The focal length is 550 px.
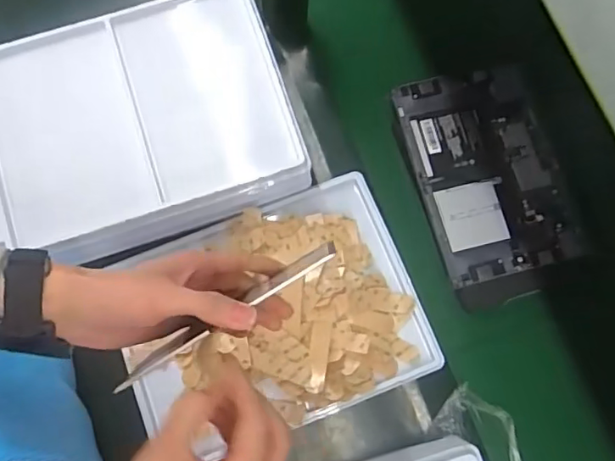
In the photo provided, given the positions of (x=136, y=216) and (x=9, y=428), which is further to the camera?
(x=136, y=216)

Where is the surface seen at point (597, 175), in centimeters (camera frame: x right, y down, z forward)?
(33.8, -6.4, 64.0)

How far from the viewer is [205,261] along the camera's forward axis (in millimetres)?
405

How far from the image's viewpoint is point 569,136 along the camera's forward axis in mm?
653

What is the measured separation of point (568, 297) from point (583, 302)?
18 mm

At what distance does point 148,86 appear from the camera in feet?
2.03

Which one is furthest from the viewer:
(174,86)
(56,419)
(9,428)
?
(174,86)

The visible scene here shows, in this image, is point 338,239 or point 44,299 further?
point 338,239

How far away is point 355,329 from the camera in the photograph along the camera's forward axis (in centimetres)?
59.9

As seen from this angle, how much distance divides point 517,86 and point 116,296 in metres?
0.54

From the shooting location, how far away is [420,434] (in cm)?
59.5

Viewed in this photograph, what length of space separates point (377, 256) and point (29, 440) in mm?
382

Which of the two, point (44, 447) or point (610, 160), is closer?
point (44, 447)

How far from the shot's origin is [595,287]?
61.1 cm

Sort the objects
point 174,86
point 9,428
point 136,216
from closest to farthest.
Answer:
point 9,428, point 136,216, point 174,86

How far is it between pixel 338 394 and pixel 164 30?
449 millimetres

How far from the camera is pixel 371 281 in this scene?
61.7 cm

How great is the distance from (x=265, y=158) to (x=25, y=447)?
0.34m

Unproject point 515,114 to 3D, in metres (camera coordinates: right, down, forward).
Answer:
(0.253, -0.141, 0.668)

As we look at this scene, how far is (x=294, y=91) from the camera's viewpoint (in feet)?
2.22

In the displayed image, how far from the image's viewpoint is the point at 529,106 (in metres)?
0.67

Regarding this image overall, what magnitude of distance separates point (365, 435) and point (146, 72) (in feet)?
1.55

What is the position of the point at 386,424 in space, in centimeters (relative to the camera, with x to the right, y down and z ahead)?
(8.7, 21.4, 60.5)
